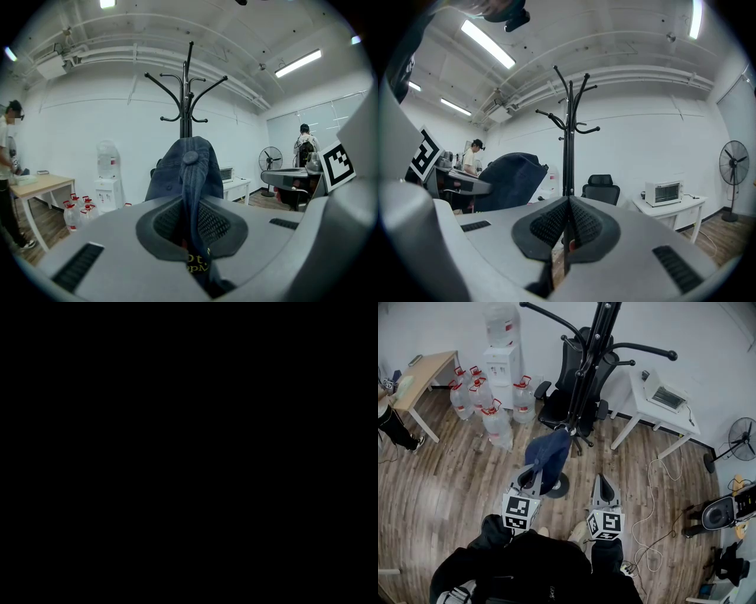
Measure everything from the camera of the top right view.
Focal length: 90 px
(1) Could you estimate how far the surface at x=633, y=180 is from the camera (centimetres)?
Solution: around 118.8 cm
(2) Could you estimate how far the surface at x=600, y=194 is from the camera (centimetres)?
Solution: around 118.3 cm
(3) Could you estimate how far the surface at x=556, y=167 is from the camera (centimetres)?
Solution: around 175.4 cm
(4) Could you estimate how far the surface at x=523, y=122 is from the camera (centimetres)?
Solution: around 262.0 cm
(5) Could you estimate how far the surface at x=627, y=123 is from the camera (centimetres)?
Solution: around 140.7 cm
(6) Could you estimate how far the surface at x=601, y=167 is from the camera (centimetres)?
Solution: around 143.4 cm
